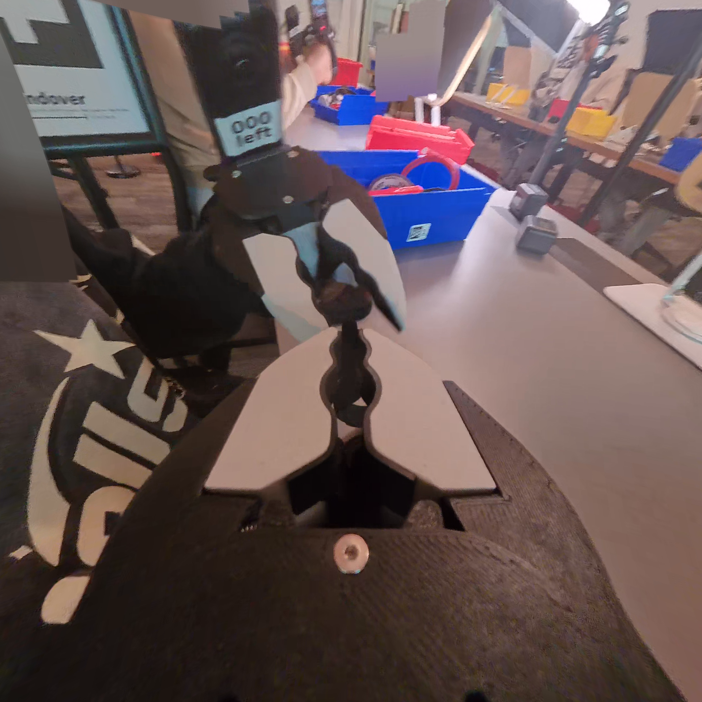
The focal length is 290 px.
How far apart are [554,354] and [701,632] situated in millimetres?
275

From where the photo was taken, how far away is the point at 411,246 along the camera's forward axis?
549 millimetres

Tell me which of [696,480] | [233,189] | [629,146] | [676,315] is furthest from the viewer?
[629,146]

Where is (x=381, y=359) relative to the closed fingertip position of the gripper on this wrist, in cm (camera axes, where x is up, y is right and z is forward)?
(-1.1, 1.1, -3.9)

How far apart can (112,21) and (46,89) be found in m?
0.114

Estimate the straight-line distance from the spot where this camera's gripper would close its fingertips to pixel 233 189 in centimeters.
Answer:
12.5

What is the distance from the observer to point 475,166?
2939mm

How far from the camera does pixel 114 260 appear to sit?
32.7cm

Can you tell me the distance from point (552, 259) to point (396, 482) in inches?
27.36

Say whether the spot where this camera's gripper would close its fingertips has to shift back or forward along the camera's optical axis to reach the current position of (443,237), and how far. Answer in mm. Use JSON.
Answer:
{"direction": "forward", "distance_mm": 423}

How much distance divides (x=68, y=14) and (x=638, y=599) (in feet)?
2.620

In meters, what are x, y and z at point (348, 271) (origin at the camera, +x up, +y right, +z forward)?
(0.059, -0.002, 0.218)

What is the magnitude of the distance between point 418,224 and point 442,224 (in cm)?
5.9

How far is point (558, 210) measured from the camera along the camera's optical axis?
6.794ft

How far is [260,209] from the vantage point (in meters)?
0.179

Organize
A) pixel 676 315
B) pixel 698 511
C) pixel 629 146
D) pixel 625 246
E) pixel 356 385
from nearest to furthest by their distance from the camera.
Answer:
pixel 356 385 → pixel 698 511 → pixel 676 315 → pixel 629 146 → pixel 625 246

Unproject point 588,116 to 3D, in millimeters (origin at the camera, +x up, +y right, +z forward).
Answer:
(1392, 1407, 1748)

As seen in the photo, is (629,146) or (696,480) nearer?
(696,480)

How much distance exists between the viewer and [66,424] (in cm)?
19.3

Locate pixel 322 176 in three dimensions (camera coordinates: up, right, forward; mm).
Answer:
(112, -18, 190)

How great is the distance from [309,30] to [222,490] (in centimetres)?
122.9

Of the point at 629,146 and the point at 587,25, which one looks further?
the point at 629,146

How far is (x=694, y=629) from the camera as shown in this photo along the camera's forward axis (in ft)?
0.707

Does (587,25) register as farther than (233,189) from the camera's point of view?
Yes

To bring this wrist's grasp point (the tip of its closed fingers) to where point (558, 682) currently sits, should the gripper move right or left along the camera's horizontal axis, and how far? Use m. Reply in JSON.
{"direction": "right", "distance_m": 0.027}

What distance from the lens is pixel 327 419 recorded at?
8.1 cm

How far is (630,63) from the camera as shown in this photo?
280.3 cm
